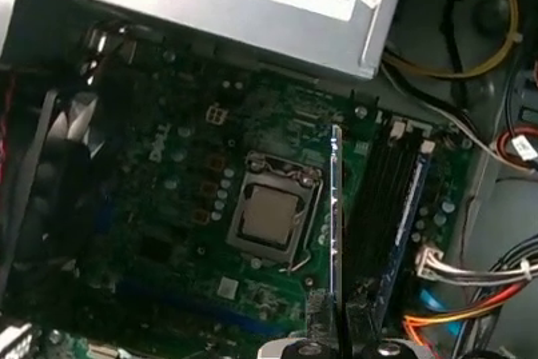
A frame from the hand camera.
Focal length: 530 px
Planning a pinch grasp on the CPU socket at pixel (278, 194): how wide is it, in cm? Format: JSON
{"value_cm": 4.9}

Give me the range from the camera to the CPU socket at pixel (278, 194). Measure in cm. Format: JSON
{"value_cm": 34.7}

